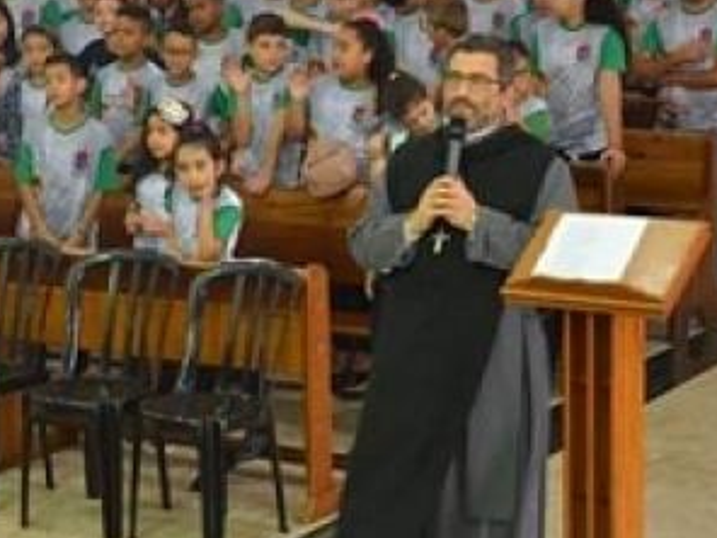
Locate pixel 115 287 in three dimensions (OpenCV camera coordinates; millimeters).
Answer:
(-780, 59, 6322)

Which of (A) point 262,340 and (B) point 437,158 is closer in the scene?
(B) point 437,158

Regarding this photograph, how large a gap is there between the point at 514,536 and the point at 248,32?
3.92 metres

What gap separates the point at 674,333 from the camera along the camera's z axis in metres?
8.51

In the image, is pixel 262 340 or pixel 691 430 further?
pixel 691 430

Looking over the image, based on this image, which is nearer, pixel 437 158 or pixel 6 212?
pixel 437 158

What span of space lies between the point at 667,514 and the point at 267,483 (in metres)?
1.33

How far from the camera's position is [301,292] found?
6.15 meters

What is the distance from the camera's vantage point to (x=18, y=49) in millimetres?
8794

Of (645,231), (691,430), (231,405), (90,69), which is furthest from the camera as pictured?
(90,69)

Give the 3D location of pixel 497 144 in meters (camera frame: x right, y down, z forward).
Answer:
(0.33, -0.30, 4.78)

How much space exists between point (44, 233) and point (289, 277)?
1675 millimetres

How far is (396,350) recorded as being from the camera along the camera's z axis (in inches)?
189

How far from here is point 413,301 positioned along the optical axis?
4.79 metres

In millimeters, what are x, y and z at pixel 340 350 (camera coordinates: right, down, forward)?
(-74, 325, 7990)

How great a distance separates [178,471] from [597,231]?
112 inches

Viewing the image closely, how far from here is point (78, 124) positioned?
744 cm

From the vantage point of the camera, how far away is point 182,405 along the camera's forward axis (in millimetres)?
5932

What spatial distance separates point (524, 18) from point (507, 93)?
4271 mm

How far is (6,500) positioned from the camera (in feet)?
21.6

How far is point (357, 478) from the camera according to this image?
482 cm

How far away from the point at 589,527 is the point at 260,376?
1.82 m

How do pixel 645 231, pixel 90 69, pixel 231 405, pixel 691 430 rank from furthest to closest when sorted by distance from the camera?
pixel 90 69, pixel 691 430, pixel 231 405, pixel 645 231
